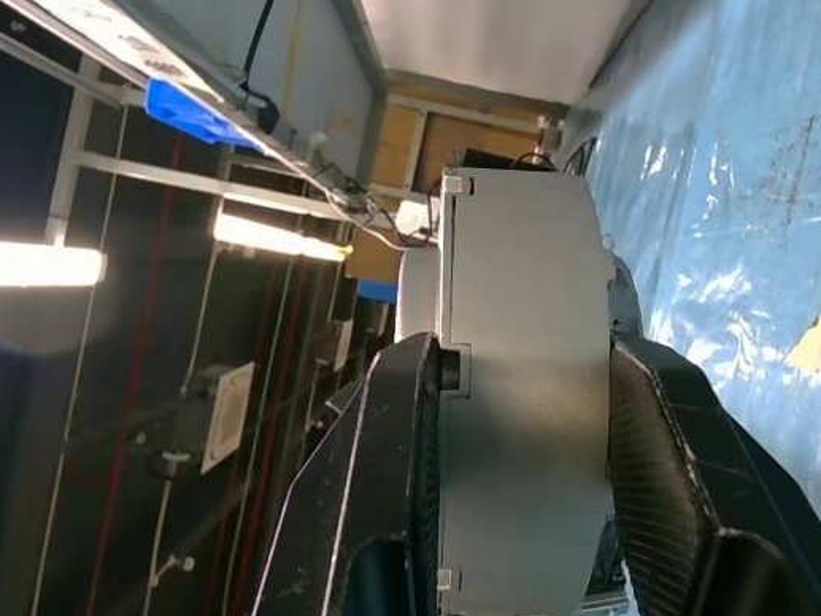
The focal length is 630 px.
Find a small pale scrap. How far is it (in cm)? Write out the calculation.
Pixel: (810, 348)
Endpoints: (801, 368), (817, 317)
Size in pixels = sqrt((817 - 801)^2 + (368 - 317)^2) = 53 px
Actual size ≈ 2.4 cm
Depth = focal length * actual size / size in pixels = 630 * 2.4 / 53 = 28.5 cm
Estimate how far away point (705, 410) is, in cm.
7.2
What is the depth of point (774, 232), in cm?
33.4
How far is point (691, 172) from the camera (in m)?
0.499
